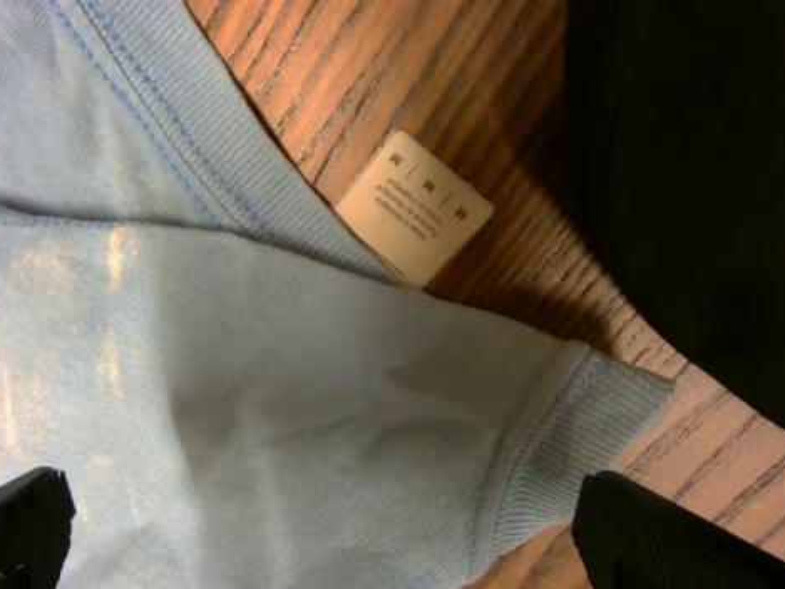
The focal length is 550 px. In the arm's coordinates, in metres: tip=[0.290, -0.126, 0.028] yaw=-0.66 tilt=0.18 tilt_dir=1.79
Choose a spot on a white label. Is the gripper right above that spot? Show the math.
White label: at (412, 208)
Spot straight below the gripper: (345, 398)
Offset right in the picture ≈ 0.014 m
Offset up in the picture ≈ 0.046 m
Picture right, in the arm's axes = (cos(yaw), sin(yaw)) = (cos(-0.66), sin(-0.66)) = (0.790, -0.613)
Picture up, in the arm's axes = (-sin(yaw), cos(yaw)) = (0.613, 0.790)
Move = offset right × picture right + offset up × picture up = 0.014 × (0.790, -0.613) + 0.046 × (0.613, 0.790) = (0.039, 0.028) m
New position = tip + move = (0.290, -0.126) + (0.039, 0.028) = (0.329, -0.098) m
Length of the move = √(0.039² + 0.028²) = 0.048 m
Lined up (within 0.02 m)? 0.048 ≥ 0.02, so no
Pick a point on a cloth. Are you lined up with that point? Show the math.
Cloth: at (96, 303)
Spot straight below the gripper: (345, 398)
Offset right in the picture ≈ -0.062 m
Offset up in the picture ≈ 0.021 m
Picture right, in the arm's axes = (cos(yaw), sin(yaw)) = (cos(-0.66), sin(-0.66)) = (0.790, -0.613)
Picture up, in the arm's axes = (-sin(yaw), cos(yaw)) = (0.613, 0.790)
Move = offset right × picture right + offset up × picture up = -0.062 × (0.790, -0.613) + 0.021 × (0.613, 0.790) = (-0.036, 0.055) m
New position = tip + move = (0.290, -0.126) + (-0.036, 0.055) = (0.254, -0.071) m
Length of the move = √((-0.036)² + 0.055²) = 0.066 m
Lined up (within 0.02 m)? 0.066 ≥ 0.02, so no
